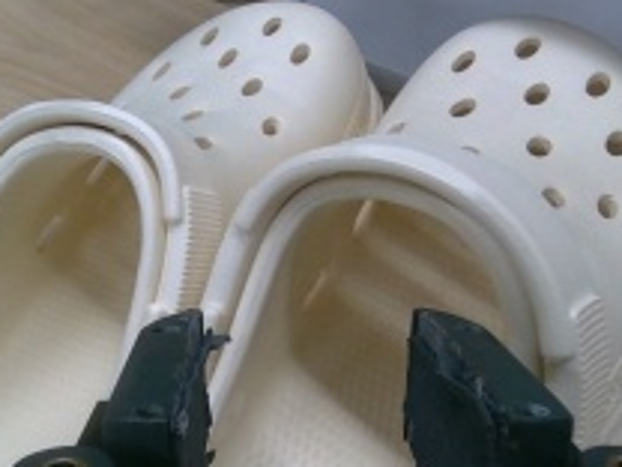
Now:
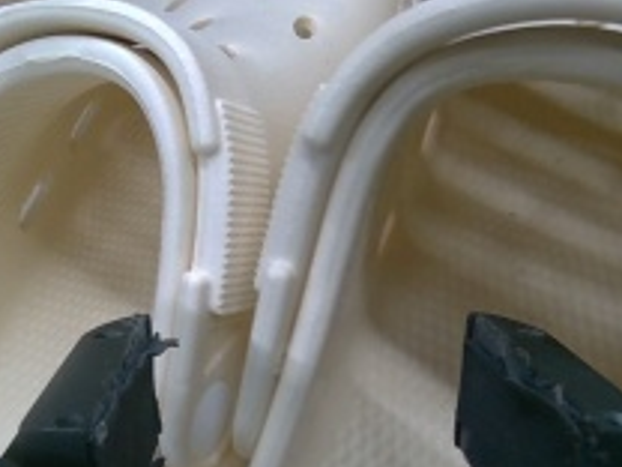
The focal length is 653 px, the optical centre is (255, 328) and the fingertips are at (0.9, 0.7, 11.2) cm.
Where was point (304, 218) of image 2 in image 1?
[233, 277]
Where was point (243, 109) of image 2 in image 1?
[205, 192]
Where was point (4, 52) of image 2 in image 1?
[41, 132]
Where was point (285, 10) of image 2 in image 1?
[259, 111]
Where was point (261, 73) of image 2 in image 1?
[228, 161]
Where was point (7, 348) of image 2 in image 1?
[14, 344]
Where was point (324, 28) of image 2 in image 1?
[286, 128]
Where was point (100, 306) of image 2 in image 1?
[93, 320]
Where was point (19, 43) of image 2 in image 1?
[52, 127]
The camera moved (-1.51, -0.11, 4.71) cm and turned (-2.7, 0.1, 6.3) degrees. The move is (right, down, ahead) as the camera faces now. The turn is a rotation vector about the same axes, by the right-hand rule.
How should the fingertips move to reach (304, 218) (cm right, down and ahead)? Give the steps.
In image 1: (233, 277)
Lens distortion: small
Corrected for the turn = (233, 277) rotated by (2.7, -0.1, -6.3) degrees = (225, 249)
Parallax in x = 225 − 304 = -79 px
Pixels from centre = 225 − 255 = -30 px
Depth = (focal length × move right − pixels from centre × move ahead) ÷ parallax = (653 × (-1.51) − (-30) × 4.71) ÷ (-79) = (-986.03 − (-141.3)) ÷ (-79) = -844.73 ÷ (-79) = 10.7 cm
Right of the camera = (x − centre x) × depth ÷ focal length = (304 − 255) × 10.7 ÷ 653 = 0.8 cm
Down from the camera = (y − centre y) × depth ÷ focal length = (218 − 328) × 10.7 ÷ 653 = -1.8 cm
Offset = (right, down, depth) − fingertips = (0.8, -1.8, 10.7) − (0.9, 0.7, 11.2) = (-0.1, -2.5, -0.5) cm
Between the fingers? no
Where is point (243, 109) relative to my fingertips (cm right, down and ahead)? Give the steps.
In image 1: (205, 192)
Lens distortion: small
Corrected for the turn = (205, 192) rotated by (2.7, -0.1, -6.3) degrees = (187, 166)
Parallax in y = 166 − 109 = 57 px
Pixels from centre = 166 − 328 = -162 px
Depth = (focal length × move down − pixels from centre × move ahead) ÷ parallax = (653 × (-0.11) − (-162) × 4.71) ÷ 57 = (-71.83 − (-763.02)) ÷ 57 = 691.19 ÷ 57 = 12.1 cm
Right of the camera = (x − centre x) × depth ÷ focal length = (243 − 255) × 12.1 ÷ 653 = -0.2 cm
Down from the camera = (y − centre y) × depth ÷ focal length = (109 − 328) × 12.1 ÷ 653 = -4.1 cm
Offset = (right, down, depth) − fingertips = (-0.2, -4.1, 12.1) − (0.9, 0.7, 11.2) = (-1.1, -4.8, 0.9) cm
Between the fingers? no
